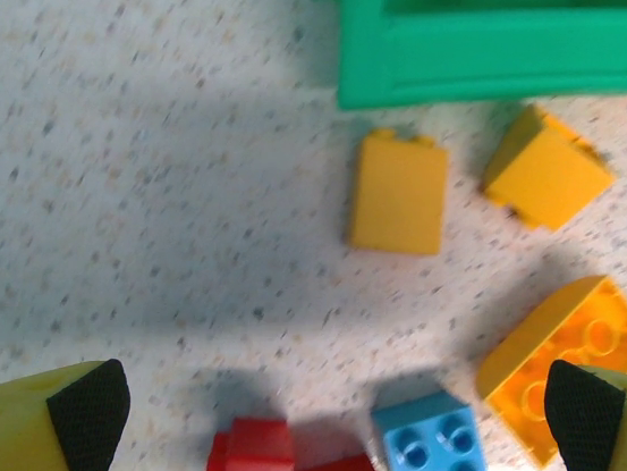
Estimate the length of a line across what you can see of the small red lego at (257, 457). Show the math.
Physical size ≈ 2.6 cm
Opposite edges: (209, 457), (293, 457)
Size in the image = 293 − 209 = 84 px
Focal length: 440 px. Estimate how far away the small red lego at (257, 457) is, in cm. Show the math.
Distance from the camera = focal length × physical size ÷ size in the image = 440 × 2.6 ÷ 84 = 13.6 cm
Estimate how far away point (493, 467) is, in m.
0.17
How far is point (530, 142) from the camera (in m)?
0.15
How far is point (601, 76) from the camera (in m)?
0.15
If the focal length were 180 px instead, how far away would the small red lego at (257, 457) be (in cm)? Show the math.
Distance from the camera = focal length × physical size ÷ size in the image = 180 × 2.6 ÷ 84 = 5.6 cm
